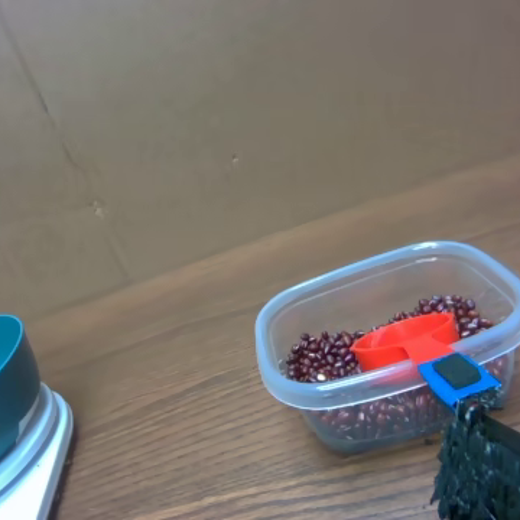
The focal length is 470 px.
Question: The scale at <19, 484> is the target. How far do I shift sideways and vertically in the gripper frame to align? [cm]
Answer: The sideways and vertical offset from the gripper's axis to the scale at <19, 484> is 14.8 cm left and 22.1 cm down.

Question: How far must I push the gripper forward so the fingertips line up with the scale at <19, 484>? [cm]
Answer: Close to 16.8 cm.

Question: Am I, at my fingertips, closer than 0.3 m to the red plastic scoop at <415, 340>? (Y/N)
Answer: Y.

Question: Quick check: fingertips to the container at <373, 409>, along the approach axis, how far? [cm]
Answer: About 12.7 cm, forward only.

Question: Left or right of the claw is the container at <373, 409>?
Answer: Right!

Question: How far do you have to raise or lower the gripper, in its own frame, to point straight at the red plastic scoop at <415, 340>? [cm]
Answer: Go 8.2 cm down.

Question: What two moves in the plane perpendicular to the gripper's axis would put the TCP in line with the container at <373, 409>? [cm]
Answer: The gripper should go 8.3 cm right and 11.0 cm down.

